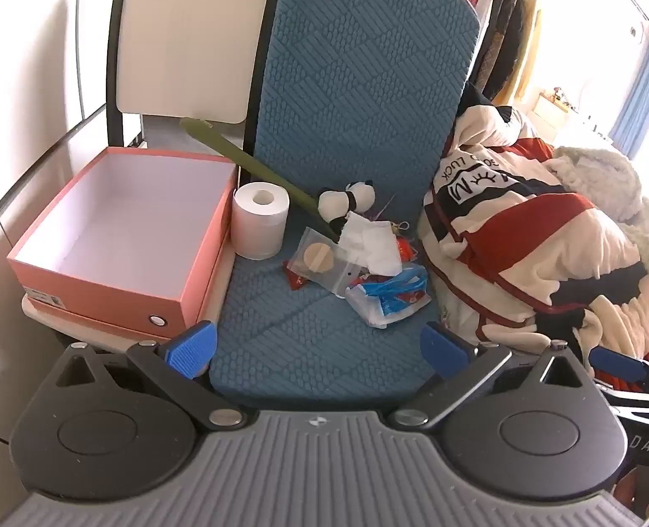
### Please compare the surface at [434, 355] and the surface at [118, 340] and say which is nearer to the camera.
surface at [434, 355]

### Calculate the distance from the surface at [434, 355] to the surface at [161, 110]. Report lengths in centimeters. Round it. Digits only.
62

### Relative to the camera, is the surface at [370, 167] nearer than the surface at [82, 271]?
no

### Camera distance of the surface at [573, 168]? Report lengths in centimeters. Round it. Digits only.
65

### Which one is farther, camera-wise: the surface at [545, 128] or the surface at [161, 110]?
surface at [545, 128]

